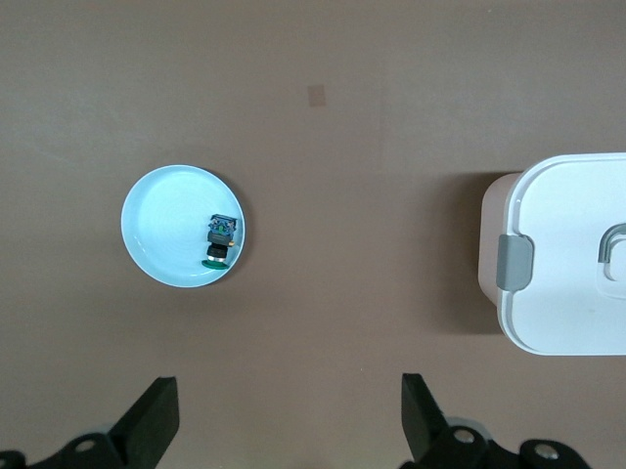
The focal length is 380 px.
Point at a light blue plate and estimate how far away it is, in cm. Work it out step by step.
Location: (168, 209)
Edges: (121, 226), (245, 226)
Span in pixels = 245 - 121 = 124 px
Physical span: about 18.2 cm
Depth = focal length * physical span / span in pixels = 380 * 18.2 / 124 = 55.8 cm
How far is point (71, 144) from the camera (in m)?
0.553
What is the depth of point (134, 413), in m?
0.120
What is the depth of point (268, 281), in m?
0.591
